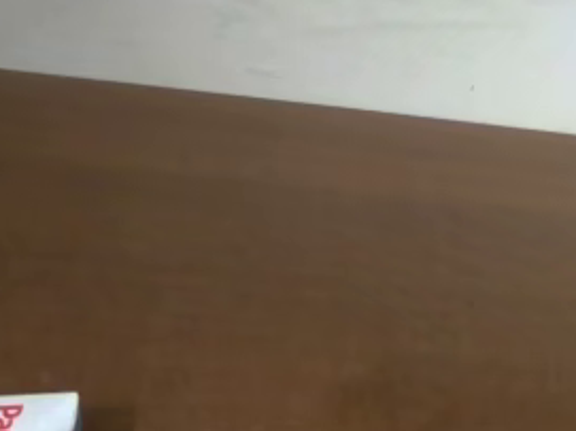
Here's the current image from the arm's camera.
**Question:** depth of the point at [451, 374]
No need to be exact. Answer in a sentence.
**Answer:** From the look of it, the point at [451, 374] is 0.35m from the camera.

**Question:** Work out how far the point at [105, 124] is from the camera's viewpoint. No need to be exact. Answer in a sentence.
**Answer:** The estimated depth of the point at [105, 124] from the camera is 0.56m.

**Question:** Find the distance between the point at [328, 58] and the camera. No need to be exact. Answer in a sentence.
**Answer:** Along the camera's viewing axis, the point at [328, 58] is 0.61m out.

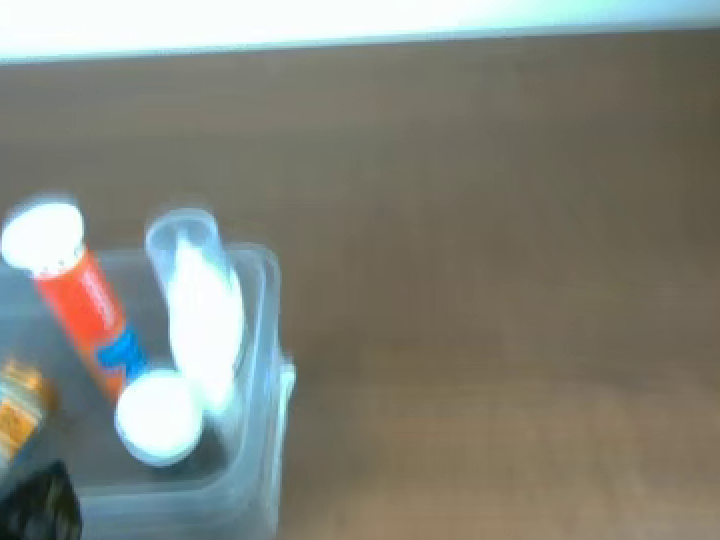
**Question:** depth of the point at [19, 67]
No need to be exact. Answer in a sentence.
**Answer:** From the look of it, the point at [19, 67] is 0.68m from the camera.

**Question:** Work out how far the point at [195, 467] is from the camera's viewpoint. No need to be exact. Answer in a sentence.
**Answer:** The estimated depth of the point at [195, 467] from the camera is 0.27m.

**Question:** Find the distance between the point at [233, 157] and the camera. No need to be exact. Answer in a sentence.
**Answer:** Along the camera's viewing axis, the point at [233, 157] is 0.55m out.

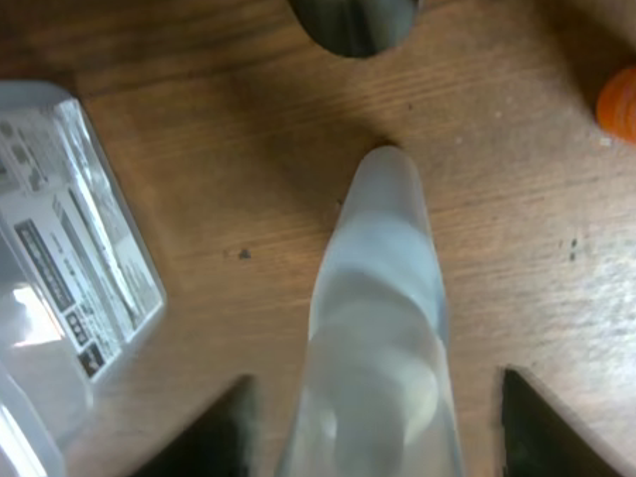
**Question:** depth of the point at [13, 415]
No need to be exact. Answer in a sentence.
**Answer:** From the look of it, the point at [13, 415] is 0.13m from the camera.

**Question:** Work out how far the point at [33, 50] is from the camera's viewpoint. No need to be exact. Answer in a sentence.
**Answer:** The estimated depth of the point at [33, 50] from the camera is 0.19m.

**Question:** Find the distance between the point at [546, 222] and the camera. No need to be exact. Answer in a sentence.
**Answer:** Along the camera's viewing axis, the point at [546, 222] is 0.18m out.

